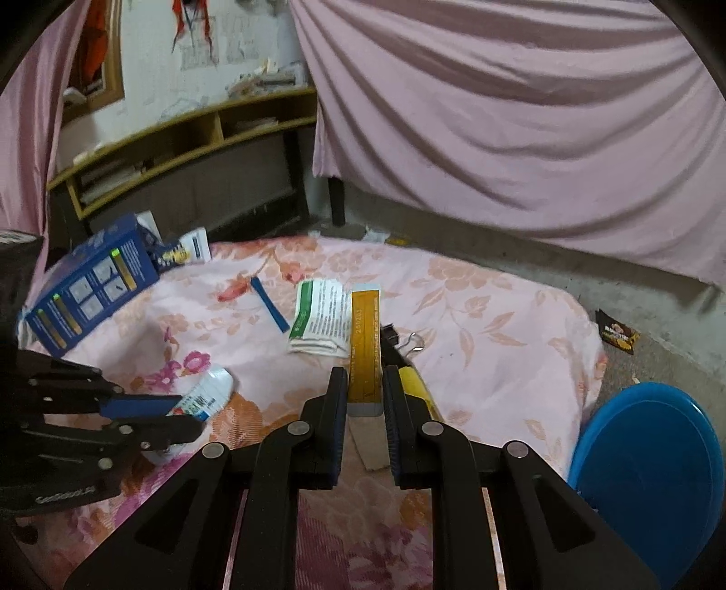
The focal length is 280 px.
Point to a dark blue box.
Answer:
(90, 288)

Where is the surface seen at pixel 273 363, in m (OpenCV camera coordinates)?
(-0.059, 0.042, 0.182)

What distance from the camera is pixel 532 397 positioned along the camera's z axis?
13.7cm

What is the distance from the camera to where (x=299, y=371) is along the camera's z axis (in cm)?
18.0

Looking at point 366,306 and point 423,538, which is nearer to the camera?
point 423,538

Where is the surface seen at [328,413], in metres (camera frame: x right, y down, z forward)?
(-0.011, 0.037, 0.088)

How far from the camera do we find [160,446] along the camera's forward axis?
0.324ft

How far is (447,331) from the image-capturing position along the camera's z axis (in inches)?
7.60

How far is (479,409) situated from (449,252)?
3.539 ft

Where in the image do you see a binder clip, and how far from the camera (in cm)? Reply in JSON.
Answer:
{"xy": [408, 338], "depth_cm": 19.6}

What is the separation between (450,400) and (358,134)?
1026mm

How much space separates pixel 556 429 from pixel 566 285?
100.7 centimetres

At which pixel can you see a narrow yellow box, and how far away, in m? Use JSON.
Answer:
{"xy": [365, 345], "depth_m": 0.131}

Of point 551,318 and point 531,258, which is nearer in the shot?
point 551,318

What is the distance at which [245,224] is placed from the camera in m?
1.25

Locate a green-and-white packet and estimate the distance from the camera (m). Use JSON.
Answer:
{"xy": [322, 320], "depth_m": 0.216}

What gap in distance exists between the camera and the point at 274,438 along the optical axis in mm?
72

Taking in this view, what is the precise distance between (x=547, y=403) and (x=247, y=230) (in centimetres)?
138.6

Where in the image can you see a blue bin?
[649,472]

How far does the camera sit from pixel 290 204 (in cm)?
142.8

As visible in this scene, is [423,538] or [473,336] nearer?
[423,538]

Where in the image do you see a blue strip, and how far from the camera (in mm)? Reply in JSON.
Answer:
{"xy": [270, 305], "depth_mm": 230}

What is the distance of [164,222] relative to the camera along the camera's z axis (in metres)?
0.94
